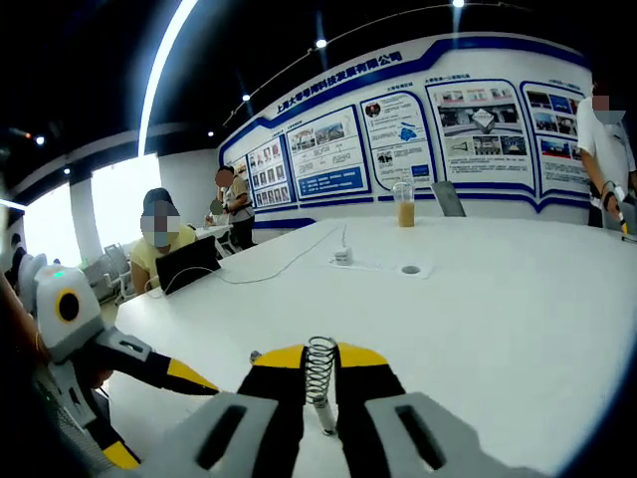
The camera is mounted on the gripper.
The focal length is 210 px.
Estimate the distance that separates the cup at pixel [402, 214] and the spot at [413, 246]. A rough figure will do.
Roughly 24 cm.
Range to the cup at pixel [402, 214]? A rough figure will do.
The cup at pixel [402, 214] sits about 76 cm away.
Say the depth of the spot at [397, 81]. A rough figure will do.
The camera is 156 cm from the spot at [397, 81].
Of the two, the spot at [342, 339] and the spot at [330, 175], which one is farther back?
That's the spot at [330, 175].
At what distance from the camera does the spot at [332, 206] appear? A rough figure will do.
Somewhere near 270 cm.
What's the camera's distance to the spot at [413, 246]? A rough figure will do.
About 56 cm from the camera.
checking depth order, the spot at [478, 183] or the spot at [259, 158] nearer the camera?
The spot at [478, 183] is closer to the camera.
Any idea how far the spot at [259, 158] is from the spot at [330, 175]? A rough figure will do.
About 155 cm.
